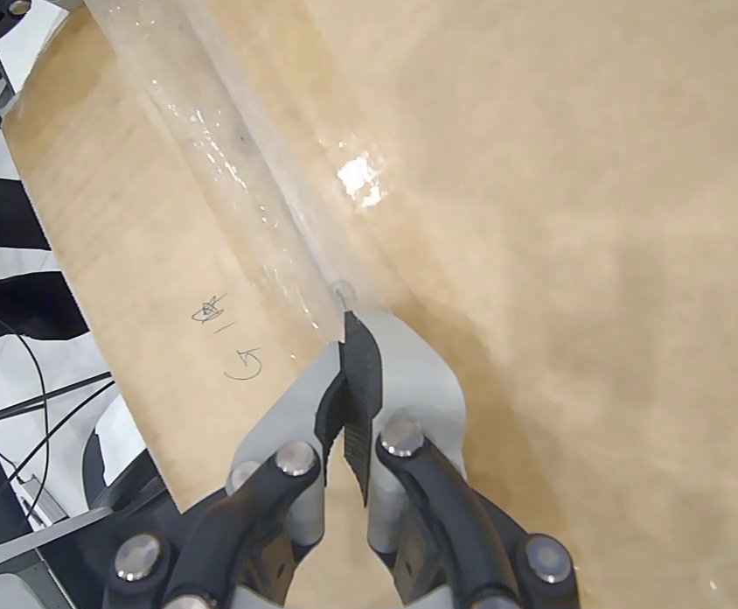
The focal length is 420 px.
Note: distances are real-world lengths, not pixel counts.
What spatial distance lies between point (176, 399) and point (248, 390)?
0.04m

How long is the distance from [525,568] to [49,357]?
1696 millimetres

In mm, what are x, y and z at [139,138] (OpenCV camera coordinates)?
(-92, -64, 163)

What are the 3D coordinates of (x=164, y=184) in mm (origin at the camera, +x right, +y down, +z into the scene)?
(-81, -45, 162)

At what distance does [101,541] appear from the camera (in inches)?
27.01

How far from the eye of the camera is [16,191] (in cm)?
77.4

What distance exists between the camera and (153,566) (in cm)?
6.3

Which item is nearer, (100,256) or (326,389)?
(326,389)

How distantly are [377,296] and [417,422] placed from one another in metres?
0.06

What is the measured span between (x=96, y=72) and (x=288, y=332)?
0.13m

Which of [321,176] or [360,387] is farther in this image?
[321,176]

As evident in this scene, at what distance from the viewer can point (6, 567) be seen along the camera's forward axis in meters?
0.48

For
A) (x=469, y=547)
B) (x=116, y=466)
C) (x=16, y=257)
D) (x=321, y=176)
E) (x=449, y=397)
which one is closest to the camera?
(x=469, y=547)

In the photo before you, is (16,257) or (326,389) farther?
(16,257)

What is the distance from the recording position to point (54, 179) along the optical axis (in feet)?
0.59

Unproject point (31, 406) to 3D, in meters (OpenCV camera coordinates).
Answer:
(-0.990, 0.304, 1.159)

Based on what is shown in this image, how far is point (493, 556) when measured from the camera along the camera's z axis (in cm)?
6.4

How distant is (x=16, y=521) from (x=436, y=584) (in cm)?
134.4

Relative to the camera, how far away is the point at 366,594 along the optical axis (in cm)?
14.0

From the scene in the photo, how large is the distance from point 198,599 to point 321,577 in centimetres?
10.6

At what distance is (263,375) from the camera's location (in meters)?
0.16

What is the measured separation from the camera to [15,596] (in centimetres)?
44.7

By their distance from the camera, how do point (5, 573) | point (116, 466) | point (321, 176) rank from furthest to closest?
point (116, 466) > point (5, 573) > point (321, 176)
